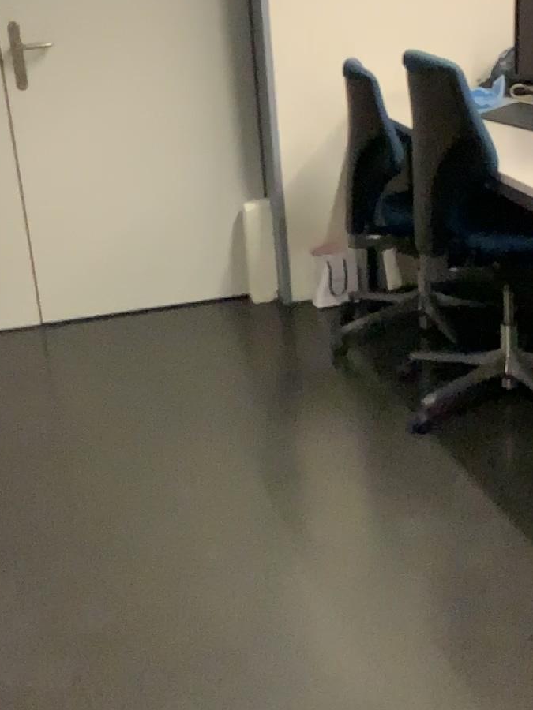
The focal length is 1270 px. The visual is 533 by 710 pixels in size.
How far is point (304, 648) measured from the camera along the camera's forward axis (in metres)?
2.63

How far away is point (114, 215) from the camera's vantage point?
4.70 meters

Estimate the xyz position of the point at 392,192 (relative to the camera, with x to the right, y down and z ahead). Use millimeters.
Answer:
(421, -541, 4195)

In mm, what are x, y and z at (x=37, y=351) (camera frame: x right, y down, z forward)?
(-800, -11, 4469)

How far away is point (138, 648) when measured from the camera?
2683 millimetres

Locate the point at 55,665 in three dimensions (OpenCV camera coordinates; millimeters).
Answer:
(-435, 641, 2639)

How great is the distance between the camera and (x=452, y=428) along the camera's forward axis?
3.57 metres

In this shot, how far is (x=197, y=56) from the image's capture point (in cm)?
459

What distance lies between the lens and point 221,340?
4.44 m

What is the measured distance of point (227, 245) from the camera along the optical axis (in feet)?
15.9

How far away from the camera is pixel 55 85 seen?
4492 millimetres

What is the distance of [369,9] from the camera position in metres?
4.46
